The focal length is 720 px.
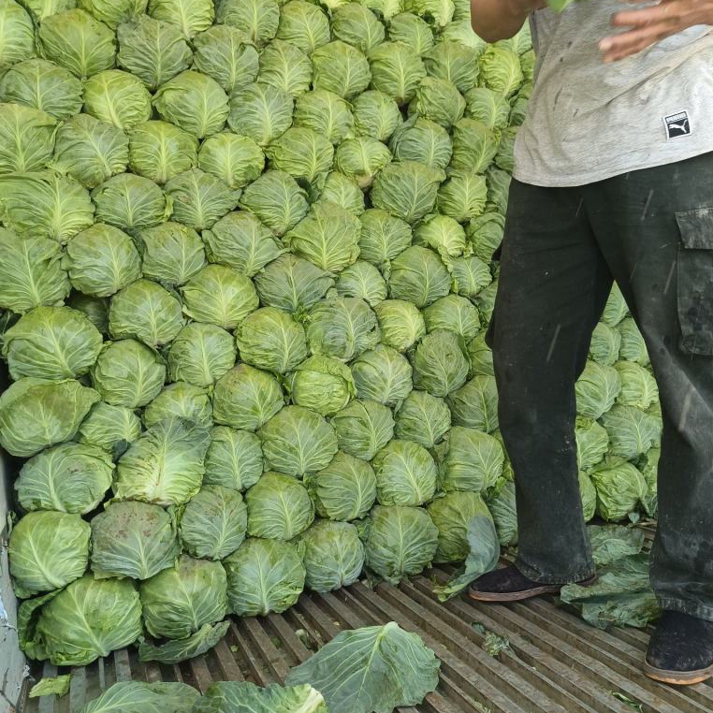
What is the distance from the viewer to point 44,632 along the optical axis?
262cm

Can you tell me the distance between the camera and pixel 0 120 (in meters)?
2.80

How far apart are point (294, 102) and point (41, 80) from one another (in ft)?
3.63

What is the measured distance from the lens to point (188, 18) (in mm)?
3233

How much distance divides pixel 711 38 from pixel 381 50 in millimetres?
1737

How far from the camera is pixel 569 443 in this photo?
2.89 meters

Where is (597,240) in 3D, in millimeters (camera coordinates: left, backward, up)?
(-863, -2586, 417)

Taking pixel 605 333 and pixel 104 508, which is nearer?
pixel 104 508

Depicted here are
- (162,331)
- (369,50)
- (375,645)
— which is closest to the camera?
(375,645)

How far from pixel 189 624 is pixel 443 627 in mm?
971

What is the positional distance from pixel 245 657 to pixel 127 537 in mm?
627

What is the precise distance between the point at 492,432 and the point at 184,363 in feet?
5.15

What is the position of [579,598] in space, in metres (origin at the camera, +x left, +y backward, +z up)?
(-0.89, -2.88, -0.96)

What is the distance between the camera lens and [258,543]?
3.04 meters

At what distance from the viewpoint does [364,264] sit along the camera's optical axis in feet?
11.4

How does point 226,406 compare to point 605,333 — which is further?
point 605,333

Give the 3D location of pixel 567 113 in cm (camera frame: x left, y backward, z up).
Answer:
(-73, -248, 84)

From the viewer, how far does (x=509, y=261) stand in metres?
2.85

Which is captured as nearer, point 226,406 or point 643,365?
point 226,406

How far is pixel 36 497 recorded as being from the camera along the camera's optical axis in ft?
8.84

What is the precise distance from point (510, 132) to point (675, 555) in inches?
92.6

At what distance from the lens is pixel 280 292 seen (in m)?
3.26

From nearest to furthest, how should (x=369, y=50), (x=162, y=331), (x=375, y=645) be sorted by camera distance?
(x=375, y=645), (x=162, y=331), (x=369, y=50)
